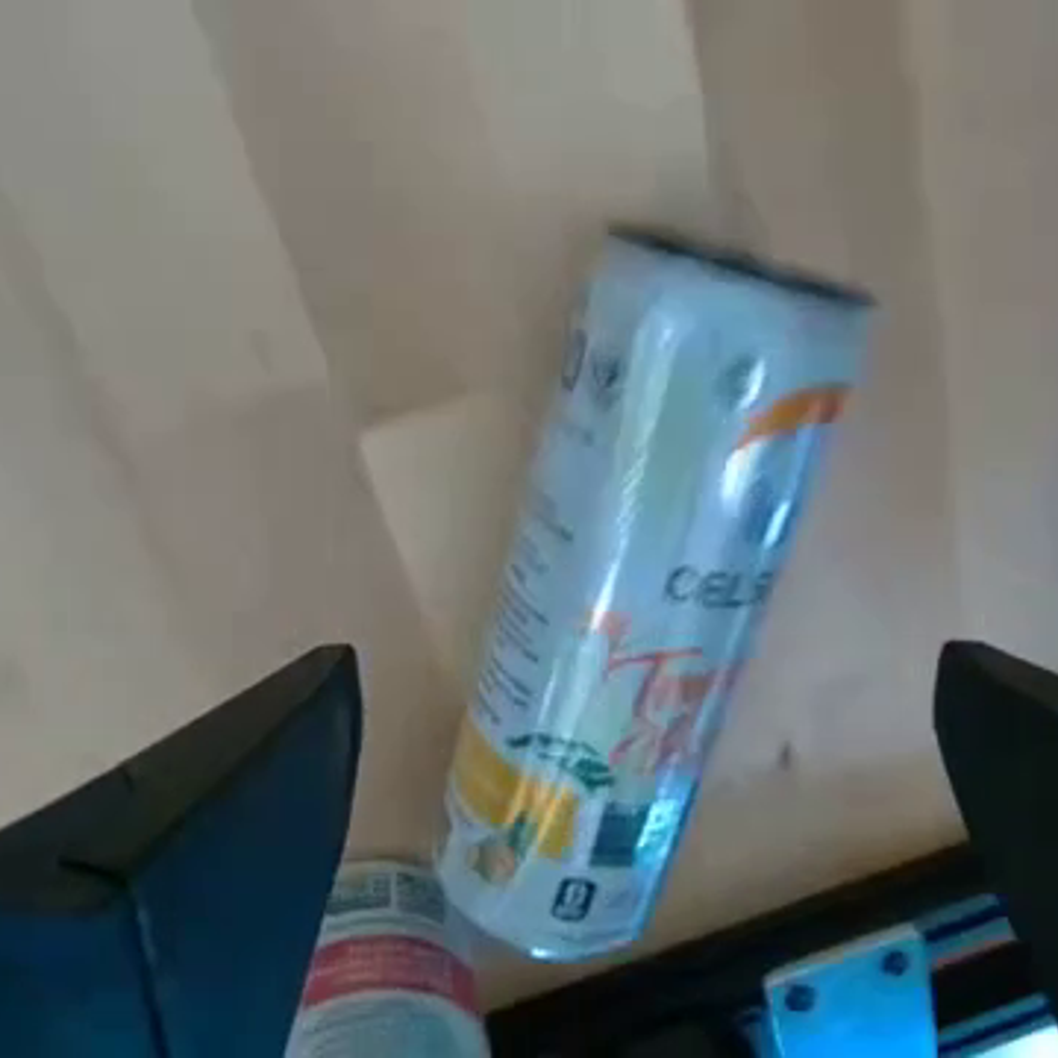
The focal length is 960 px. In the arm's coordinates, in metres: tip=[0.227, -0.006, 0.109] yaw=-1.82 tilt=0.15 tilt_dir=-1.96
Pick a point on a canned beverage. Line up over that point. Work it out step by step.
Canned beverage: at (715, 354)
Going straight down, the gripper lands at: (547, 457)
Offset right in the image ≈ 0.028 m
Offset up in the image ≈ 0.024 m
Image right, in the arm's axes = (cos(yaw), sin(yaw)) = (cos(-1.82), sin(-1.82)) = (-0.247, -0.969)
Image up, in the arm's axes = (-sin(yaw), cos(yaw)) = (0.969, -0.247)
Move = offset right * image right + offset up * image up = 0.028 * (-0.247, -0.969) + 0.024 * (0.969, -0.247) = (0.016, -0.033) m
Goal = tip + move = (0.227, -0.006) + (0.016, -0.033) = (0.243, -0.039) m
Distance to move = sqrt(0.016^2 + (-0.033)^2) = 0.037 m
Already lined up (within 0.02 m)? 0.037 >= 0.02, so no
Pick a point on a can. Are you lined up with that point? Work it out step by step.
Can: at (389, 1000)
Going straight down, the gripper lands at: (547, 457)
Offset right in the image ≈ -0.039 m
Offset up in the image ≈ -0.116 m
Image right, in the arm's axes = (cos(yaw), sin(yaw)) = (cos(-1.82), sin(-1.82)) = (-0.247, -0.969)
Image up, in the arm's axes = (-sin(yaw), cos(yaw)) = (0.969, -0.247)
Move = offset right * image right + offset up * image up = -0.039 * (-0.247, -0.969) + (-0.116) * (0.969, -0.247) = (-0.103, 0.066) m
Goal = tip + move = (0.227, -0.006) + (-0.103, 0.066) = (0.124, 0.060) m
Distance to move = sqrt((-0.103)^2 + 0.066^2) = 0.122 m
Lined up (within 0.02 m)? 0.122 >= 0.02, so no
